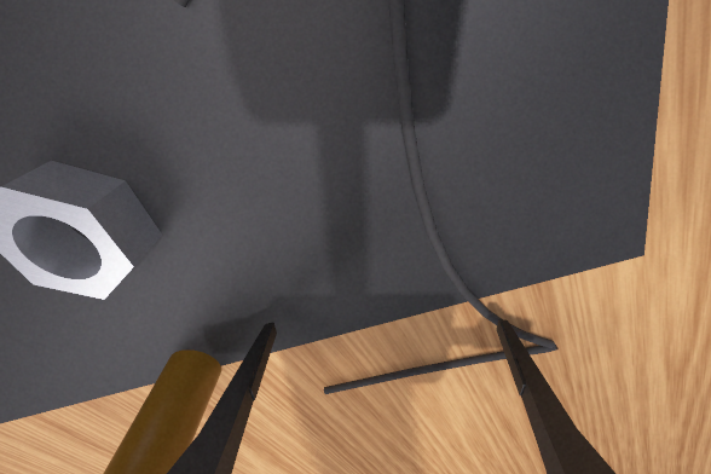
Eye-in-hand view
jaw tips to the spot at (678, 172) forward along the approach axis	1.1 cm
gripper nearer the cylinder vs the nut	The cylinder
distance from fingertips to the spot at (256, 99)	9.4 cm
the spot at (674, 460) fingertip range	25.8 cm
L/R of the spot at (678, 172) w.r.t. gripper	Right
